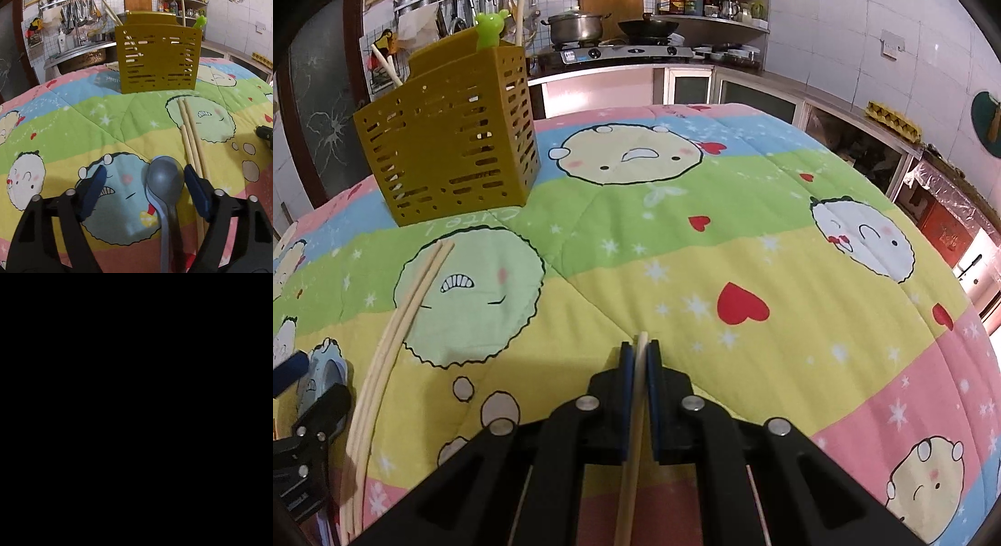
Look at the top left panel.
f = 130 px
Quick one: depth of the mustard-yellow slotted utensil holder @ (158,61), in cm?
About 19.6 cm.
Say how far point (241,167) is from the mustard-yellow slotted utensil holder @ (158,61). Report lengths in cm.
Best guess: 20.9 cm.
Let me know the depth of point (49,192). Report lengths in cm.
Roughly 11.6 cm.
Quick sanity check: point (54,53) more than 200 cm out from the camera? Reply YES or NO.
NO
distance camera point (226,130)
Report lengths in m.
About 0.157 m.
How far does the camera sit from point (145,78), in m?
About 0.219 m from the camera.
